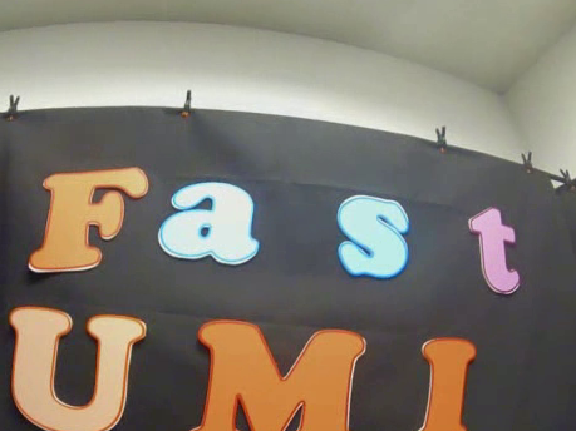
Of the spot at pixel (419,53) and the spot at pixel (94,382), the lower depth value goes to the spot at pixel (94,382).
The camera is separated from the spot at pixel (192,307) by 753 mm.
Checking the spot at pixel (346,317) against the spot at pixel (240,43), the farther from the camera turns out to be the spot at pixel (240,43).
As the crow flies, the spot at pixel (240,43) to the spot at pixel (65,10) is 1301 mm.
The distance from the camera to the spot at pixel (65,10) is 2216 mm.
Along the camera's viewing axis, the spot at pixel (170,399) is 668 mm out.
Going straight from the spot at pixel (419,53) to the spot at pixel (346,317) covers 2596 mm.
